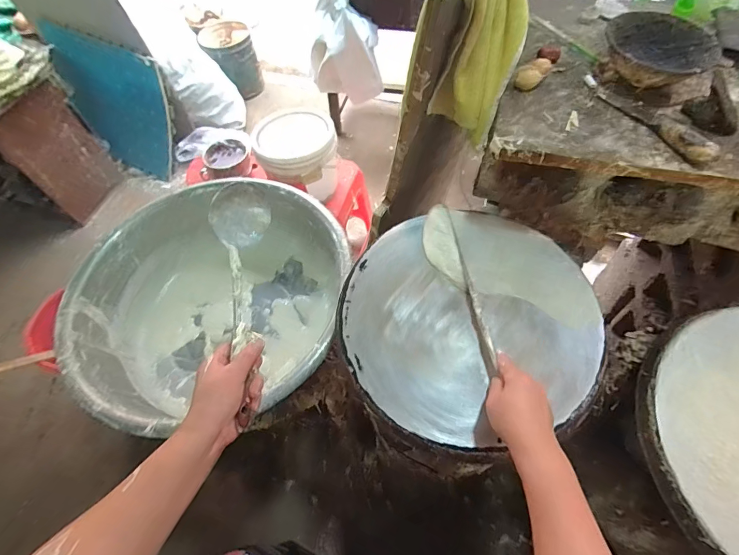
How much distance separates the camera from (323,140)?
1.105m

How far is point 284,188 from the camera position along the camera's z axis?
0.962 m

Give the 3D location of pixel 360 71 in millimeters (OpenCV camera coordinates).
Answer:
(-38, -914, 1724)

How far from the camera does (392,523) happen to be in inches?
47.38

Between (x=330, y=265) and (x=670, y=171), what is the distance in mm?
671

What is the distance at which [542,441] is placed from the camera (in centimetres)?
40.1

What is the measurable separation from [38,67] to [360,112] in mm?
1318

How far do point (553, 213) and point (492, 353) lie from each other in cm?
34.9

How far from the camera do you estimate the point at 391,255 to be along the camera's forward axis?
2.141 feet

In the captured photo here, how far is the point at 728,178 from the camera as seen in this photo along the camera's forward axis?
0.481 meters

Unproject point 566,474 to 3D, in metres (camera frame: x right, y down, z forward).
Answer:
(0.186, 0.185, 0.377)

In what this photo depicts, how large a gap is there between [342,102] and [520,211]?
5.229ft

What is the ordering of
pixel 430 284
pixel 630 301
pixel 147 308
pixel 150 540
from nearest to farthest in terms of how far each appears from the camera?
pixel 150 540
pixel 430 284
pixel 147 308
pixel 630 301

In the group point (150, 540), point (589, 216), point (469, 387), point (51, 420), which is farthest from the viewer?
point (51, 420)

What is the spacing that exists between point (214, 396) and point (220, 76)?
214.6 centimetres

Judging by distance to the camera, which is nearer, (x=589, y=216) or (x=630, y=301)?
(x=589, y=216)

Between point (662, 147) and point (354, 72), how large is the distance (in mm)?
1493

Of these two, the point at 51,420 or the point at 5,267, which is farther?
the point at 5,267

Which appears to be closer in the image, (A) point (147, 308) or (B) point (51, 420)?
(A) point (147, 308)

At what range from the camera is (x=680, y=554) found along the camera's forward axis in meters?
0.538

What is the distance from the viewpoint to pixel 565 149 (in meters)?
0.526

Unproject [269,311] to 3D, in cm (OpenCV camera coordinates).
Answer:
(-24.9, 8.2, 98.8)

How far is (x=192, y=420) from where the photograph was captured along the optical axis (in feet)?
1.386
